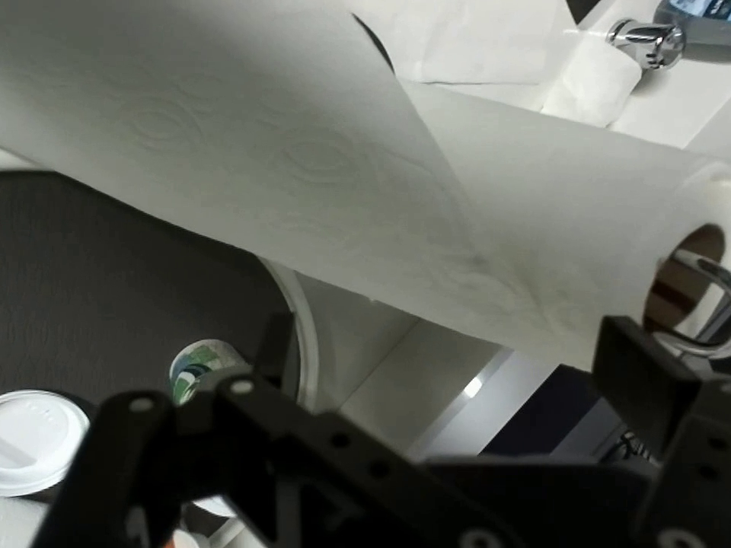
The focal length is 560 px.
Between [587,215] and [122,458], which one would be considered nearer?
[122,458]

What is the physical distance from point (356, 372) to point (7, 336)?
1.051 feet

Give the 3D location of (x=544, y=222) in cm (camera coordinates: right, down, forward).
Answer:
(6.2, -1.8, 19.9)

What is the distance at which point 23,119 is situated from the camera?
10.27 inches

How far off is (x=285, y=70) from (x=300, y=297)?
287 mm

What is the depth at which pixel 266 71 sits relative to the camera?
214 millimetres

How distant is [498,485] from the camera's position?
0.091m

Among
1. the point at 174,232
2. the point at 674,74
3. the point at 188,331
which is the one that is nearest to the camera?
the point at 174,232

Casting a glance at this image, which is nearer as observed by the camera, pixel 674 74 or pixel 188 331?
pixel 188 331

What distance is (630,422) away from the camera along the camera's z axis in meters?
0.143

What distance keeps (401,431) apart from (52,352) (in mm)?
318

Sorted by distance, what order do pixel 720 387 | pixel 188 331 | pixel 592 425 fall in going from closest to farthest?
pixel 720 387 → pixel 188 331 → pixel 592 425

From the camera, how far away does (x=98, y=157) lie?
0.841 feet

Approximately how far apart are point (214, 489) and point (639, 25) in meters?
0.613

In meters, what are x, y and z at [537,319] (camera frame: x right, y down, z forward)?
(0.064, 0.017, 0.211)

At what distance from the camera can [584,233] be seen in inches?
7.52

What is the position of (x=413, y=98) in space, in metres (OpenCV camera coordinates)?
(0.021, -0.077, 0.247)

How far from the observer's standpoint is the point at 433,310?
23.6 cm

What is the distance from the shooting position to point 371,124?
21.0 cm

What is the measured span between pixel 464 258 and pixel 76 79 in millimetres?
182

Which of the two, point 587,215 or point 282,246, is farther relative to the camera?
point 282,246

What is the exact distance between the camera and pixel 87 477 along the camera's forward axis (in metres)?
0.086

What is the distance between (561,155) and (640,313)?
0.203 feet
